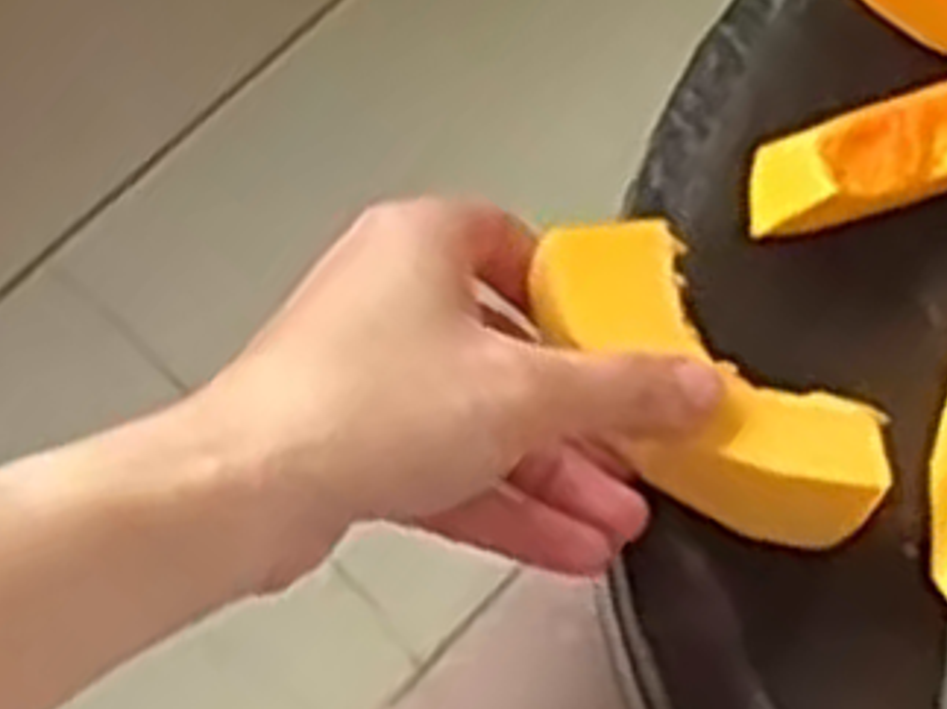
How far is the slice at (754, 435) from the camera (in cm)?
45.6
